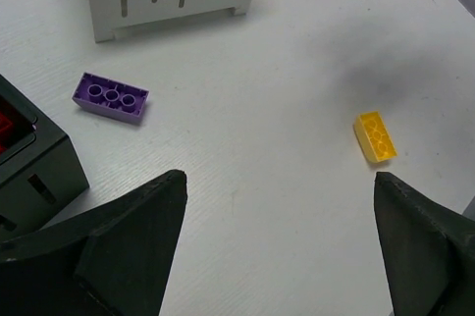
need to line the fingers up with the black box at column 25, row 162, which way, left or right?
left
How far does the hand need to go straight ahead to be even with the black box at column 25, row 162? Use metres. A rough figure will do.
0.05
